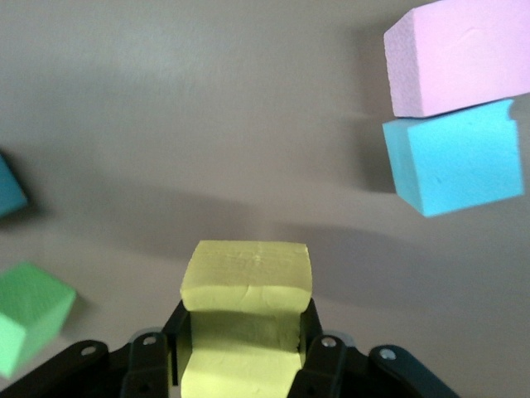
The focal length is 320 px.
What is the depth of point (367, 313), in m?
0.295
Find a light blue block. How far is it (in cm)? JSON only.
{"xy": [455, 161], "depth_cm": 19.2}
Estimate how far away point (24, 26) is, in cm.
25.7
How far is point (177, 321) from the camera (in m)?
0.132
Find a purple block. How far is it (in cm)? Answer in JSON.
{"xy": [459, 53], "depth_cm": 17.7}
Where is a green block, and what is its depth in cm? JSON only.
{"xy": [36, 300], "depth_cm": 28.9}
